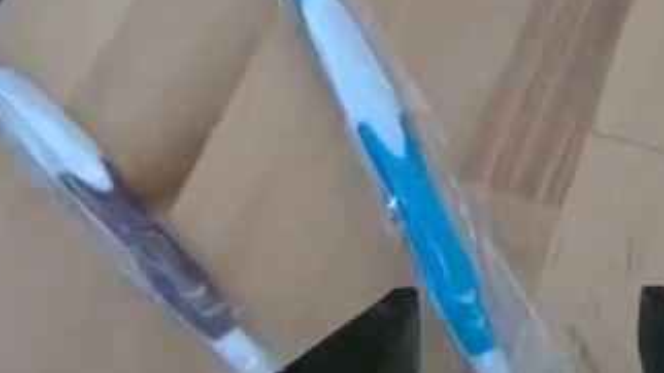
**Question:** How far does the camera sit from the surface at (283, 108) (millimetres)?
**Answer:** 182

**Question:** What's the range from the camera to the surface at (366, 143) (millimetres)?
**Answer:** 163

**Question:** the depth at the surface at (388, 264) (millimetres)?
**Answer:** 155

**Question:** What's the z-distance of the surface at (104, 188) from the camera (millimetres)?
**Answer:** 181

